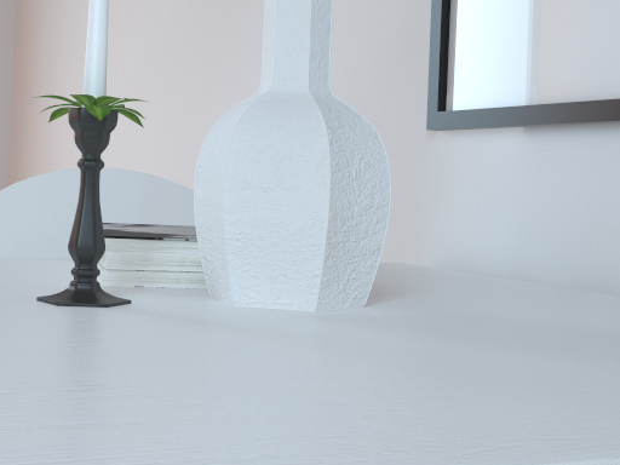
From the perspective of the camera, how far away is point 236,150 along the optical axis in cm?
75

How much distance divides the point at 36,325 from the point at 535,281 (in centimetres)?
67

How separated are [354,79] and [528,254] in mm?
428

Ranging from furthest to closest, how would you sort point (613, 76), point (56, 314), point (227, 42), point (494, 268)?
point (227, 42) → point (494, 268) → point (613, 76) → point (56, 314)

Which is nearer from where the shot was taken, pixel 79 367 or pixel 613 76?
pixel 79 367

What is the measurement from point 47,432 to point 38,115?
2743mm

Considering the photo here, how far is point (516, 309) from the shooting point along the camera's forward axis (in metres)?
0.84

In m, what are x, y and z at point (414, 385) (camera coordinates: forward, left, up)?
(0.49, -0.05, -0.07)

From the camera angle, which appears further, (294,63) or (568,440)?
(294,63)

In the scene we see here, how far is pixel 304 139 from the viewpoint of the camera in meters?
0.74

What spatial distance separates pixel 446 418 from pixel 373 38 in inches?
42.0

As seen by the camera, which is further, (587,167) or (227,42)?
(227,42)

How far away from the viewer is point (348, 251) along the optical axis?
0.77 m

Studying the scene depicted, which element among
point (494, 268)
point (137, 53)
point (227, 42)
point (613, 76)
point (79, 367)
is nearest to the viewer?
point (79, 367)

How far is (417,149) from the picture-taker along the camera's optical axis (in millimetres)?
1344

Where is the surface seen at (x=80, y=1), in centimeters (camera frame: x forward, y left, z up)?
(265, 58, 58)

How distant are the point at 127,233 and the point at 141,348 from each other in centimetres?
37

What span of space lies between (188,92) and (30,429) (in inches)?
66.1

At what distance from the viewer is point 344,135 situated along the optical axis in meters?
0.76

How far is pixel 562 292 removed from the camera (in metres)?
1.01

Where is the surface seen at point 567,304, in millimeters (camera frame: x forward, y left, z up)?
(900, -209, -58)

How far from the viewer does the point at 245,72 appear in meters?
1.79

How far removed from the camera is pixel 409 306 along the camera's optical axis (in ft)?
2.68
